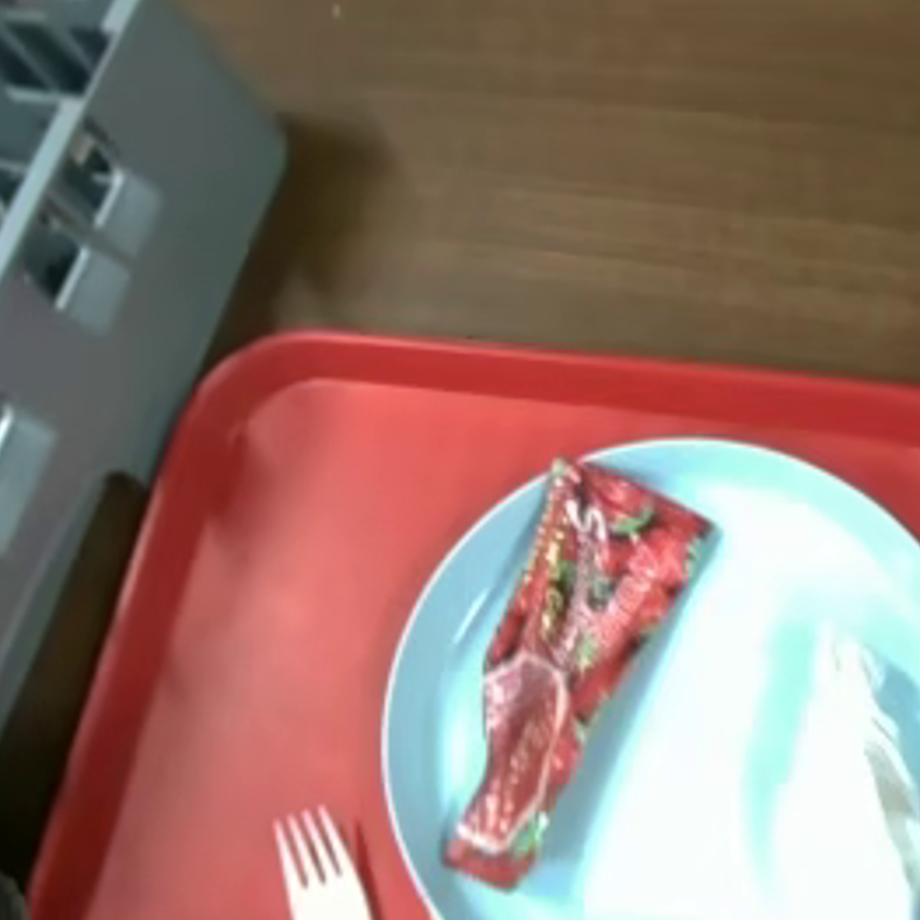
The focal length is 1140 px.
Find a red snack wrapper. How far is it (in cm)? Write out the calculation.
Position in the image: (620, 536)
Edges: (490, 882), (635, 485)
Apparent size = √((635 − 490)² + (882 − 485)²) = 423 px
Actual size ≈ 13.3 cm
Distance from the camera = focal length × actual size / apparent size = 1140 × 13.3 / 423 = 35.8 cm
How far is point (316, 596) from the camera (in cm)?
40.1
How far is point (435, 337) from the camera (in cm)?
43.0
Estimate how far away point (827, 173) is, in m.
0.421
